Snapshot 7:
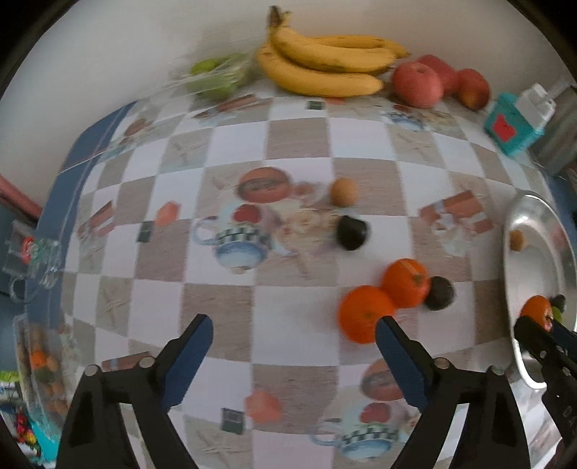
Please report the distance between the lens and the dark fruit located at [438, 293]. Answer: About 14.3 cm.
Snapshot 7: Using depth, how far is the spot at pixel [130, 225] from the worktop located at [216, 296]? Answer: About 14.5 cm.
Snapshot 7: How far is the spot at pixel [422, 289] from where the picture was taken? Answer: About 13.6 cm.
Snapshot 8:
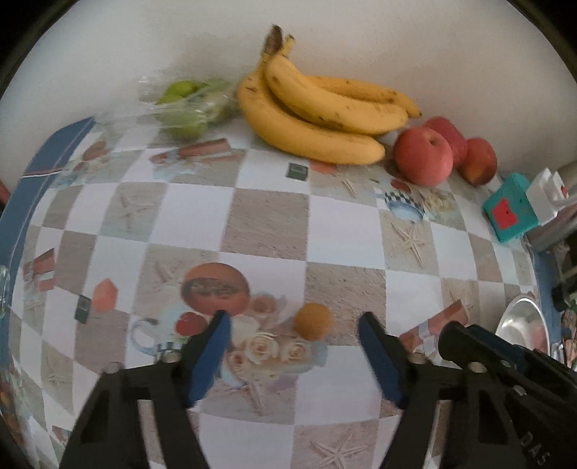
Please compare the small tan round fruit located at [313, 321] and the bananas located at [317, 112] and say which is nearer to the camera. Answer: The small tan round fruit.
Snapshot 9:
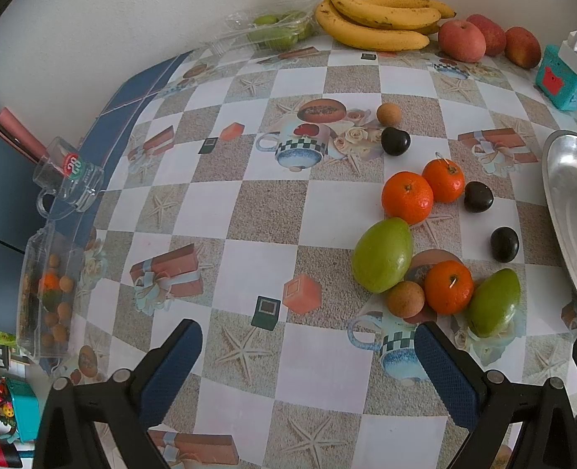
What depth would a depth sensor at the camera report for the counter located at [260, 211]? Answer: About 22.8 cm.
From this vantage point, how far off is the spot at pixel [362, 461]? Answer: About 12.9 cm.
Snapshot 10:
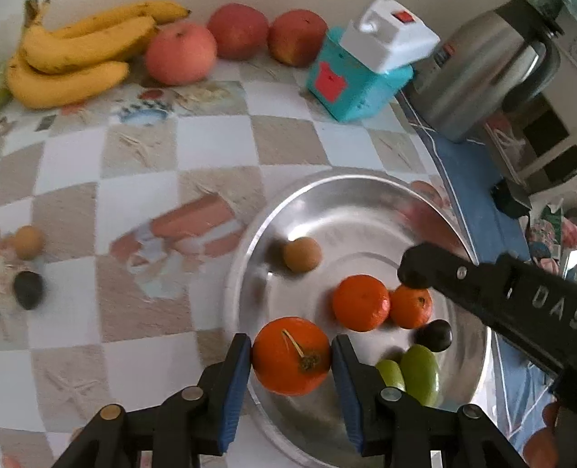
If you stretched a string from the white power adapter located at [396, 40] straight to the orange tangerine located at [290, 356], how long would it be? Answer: About 23.5 cm.
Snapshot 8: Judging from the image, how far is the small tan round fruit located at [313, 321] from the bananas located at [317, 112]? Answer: About 18.2 cm.
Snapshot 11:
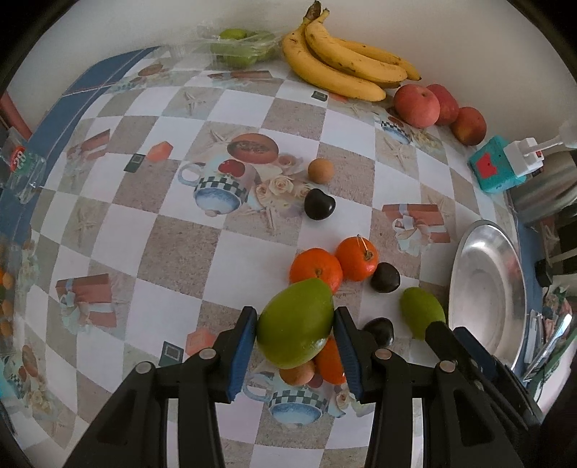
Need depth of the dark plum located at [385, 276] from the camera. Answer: About 18.0 cm.
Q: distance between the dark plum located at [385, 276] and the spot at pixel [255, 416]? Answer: About 16.6 cm.
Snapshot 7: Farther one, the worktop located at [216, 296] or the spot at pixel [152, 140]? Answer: The spot at pixel [152, 140].
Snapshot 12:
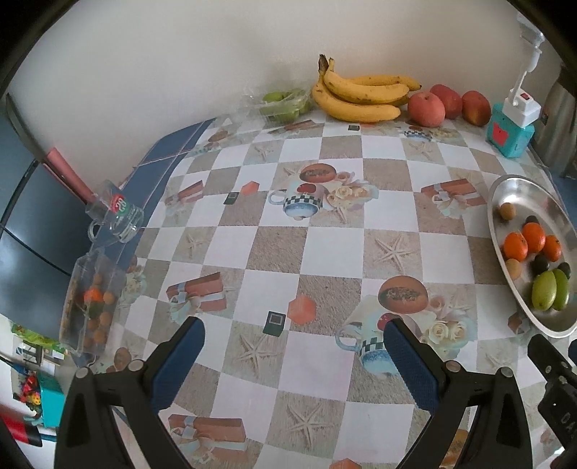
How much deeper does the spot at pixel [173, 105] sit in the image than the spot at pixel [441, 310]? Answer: About 30.8 cm.
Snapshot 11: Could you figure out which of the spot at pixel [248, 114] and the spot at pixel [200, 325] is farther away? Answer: The spot at pixel [248, 114].
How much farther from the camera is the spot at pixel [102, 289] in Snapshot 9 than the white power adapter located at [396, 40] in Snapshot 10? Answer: 8.1 cm.
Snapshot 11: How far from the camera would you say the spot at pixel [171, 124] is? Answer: About 20.1 cm.
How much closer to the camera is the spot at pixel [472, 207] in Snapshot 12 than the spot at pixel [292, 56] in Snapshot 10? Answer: 7.2 cm.
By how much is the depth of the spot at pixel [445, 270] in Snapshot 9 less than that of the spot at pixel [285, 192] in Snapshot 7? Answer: 5.1 cm.
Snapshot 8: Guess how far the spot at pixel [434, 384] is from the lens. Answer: About 5.6 cm.
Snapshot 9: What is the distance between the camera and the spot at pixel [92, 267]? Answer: About 27.1 cm.
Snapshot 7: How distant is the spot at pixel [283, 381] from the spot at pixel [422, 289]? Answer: About 12.4 cm.
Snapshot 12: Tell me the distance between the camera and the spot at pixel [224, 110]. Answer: About 50.6 cm.
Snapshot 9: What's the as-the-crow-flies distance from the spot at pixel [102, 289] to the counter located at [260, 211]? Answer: About 22.6 cm.
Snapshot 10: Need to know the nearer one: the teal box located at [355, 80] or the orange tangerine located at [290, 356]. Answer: The orange tangerine.
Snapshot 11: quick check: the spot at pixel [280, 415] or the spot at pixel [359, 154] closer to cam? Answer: The spot at pixel [280, 415].
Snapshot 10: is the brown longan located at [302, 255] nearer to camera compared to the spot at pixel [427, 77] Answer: Yes.
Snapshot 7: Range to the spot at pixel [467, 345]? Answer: About 14.2 cm.
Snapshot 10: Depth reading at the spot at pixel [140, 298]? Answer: About 16.5 cm.
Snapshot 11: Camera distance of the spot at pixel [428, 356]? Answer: About 18.8 cm.
